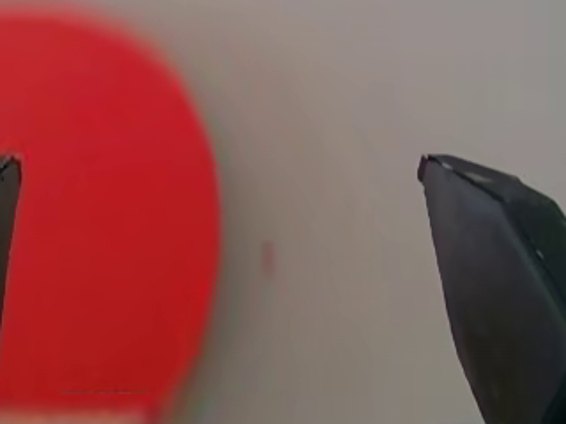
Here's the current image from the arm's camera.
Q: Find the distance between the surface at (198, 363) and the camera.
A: 20 centimetres
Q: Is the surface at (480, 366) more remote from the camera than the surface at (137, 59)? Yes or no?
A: no
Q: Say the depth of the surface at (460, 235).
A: 11 centimetres
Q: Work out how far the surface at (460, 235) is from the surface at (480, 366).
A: 2 centimetres
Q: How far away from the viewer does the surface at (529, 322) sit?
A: 9 centimetres
